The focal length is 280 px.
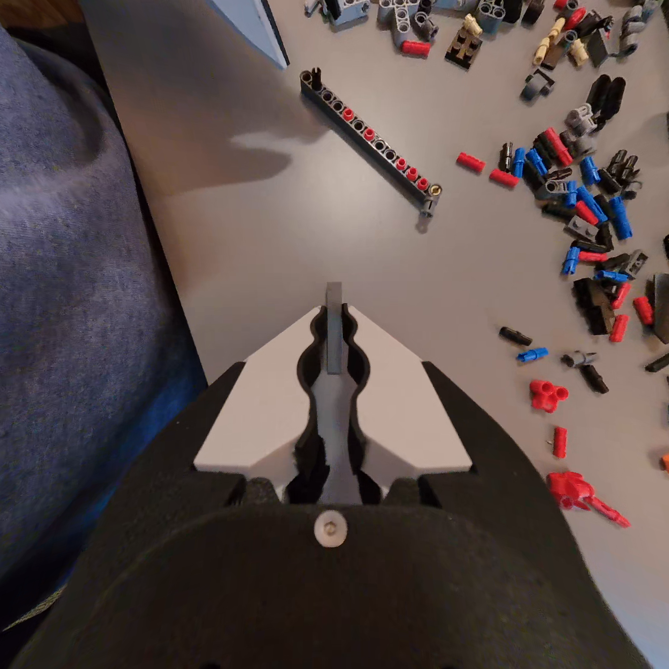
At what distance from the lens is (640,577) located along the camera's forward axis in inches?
5.85

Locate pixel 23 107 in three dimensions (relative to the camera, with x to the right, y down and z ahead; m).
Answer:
(-0.119, -0.087, 0.108)

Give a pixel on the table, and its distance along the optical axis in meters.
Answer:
[253, 235], 0.158 meters

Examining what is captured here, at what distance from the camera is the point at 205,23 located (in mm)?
165

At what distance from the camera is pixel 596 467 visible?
15.3 centimetres

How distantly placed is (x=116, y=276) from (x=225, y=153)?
0.306ft

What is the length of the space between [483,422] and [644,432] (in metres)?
0.156

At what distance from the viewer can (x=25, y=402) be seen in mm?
93

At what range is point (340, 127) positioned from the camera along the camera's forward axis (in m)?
0.162

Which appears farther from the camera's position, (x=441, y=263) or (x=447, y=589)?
(x=441, y=263)

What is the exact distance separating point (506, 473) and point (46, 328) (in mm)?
146

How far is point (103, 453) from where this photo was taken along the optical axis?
128mm

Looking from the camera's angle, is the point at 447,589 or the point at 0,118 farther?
the point at 0,118

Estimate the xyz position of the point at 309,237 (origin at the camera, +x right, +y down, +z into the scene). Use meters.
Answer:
(-0.014, -0.055, 0.159)

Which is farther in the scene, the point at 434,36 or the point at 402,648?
the point at 434,36

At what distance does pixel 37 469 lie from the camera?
0.332 ft

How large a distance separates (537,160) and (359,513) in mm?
200

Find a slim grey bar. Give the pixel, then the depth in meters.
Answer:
(333, 333), 0.150 meters

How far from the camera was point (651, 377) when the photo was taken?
15.6 centimetres
